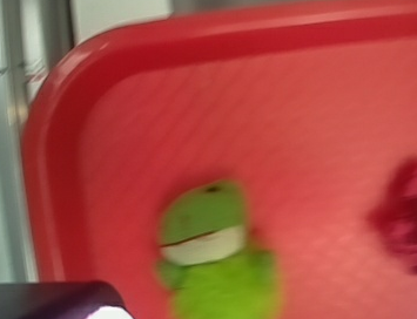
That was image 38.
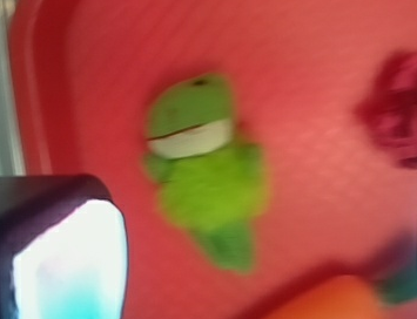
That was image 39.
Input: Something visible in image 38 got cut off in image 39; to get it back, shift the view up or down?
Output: up
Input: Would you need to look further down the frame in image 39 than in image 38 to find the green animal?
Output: no
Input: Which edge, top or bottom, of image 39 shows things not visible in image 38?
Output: bottom
